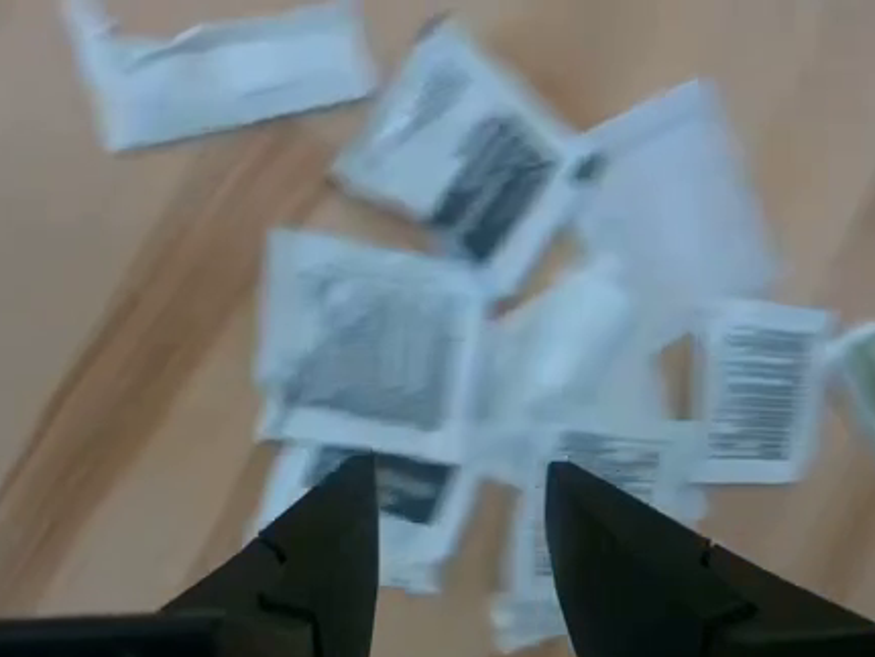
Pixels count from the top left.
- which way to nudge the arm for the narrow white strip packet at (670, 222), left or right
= right
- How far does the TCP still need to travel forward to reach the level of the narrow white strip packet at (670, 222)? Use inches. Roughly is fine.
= 4
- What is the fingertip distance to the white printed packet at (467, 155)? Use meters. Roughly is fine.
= 0.09
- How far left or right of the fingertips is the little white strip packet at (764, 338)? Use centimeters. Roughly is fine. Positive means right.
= +10
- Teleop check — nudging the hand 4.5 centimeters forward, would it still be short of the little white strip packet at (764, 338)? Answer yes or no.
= Yes
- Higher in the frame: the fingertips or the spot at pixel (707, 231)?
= The spot at pixel (707, 231)
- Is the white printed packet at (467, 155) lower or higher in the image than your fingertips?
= Higher
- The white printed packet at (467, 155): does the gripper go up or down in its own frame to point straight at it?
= up
